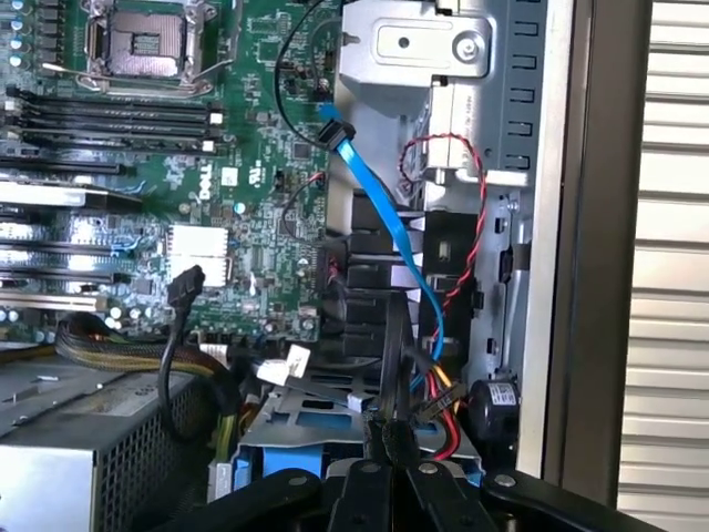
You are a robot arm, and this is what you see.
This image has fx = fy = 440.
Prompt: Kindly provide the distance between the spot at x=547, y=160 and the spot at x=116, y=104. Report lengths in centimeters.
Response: 30.6

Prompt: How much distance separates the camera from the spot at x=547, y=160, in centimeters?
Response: 18.2

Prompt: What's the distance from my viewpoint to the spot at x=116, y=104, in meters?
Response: 0.325

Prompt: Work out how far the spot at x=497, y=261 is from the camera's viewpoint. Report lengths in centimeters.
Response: 25.1

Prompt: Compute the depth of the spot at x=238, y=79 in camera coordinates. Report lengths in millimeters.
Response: 330

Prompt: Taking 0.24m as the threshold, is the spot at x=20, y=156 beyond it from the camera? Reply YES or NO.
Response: YES

